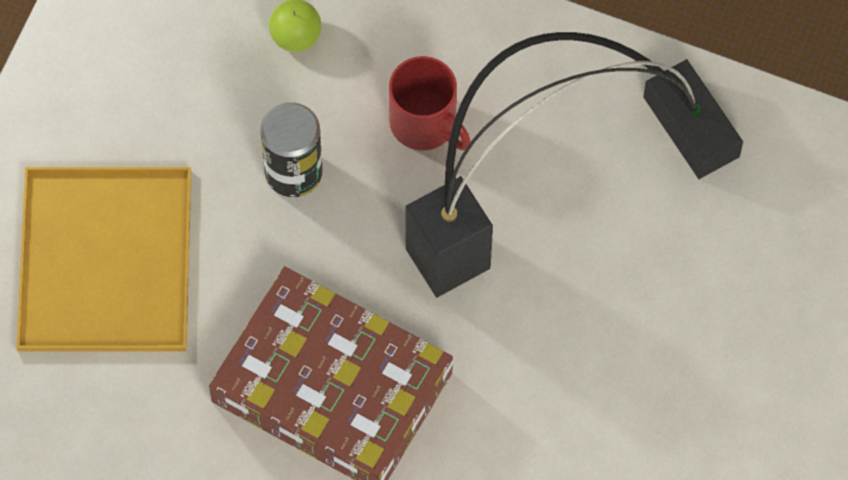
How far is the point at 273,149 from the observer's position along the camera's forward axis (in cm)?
364.9

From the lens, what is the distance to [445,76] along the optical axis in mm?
3745

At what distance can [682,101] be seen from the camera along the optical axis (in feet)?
12.230

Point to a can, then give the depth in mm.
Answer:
[291, 149], 3647 mm

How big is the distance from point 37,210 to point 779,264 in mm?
838

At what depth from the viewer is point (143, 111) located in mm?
3798

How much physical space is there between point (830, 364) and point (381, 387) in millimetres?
503

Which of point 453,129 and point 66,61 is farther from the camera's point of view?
point 66,61

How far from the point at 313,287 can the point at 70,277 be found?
281mm

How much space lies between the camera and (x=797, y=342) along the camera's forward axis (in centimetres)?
369.3

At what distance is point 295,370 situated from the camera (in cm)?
361.8

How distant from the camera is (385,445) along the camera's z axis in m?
3.586

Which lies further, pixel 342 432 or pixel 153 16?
pixel 153 16

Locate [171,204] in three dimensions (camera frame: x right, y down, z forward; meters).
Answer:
(-0.285, -0.040, 3.750)

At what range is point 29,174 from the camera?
376.4cm

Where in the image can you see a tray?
(104,259)

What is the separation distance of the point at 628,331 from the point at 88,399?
604 millimetres

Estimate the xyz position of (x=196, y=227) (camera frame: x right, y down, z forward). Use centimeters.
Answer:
(-25.7, -1.4, 374.3)
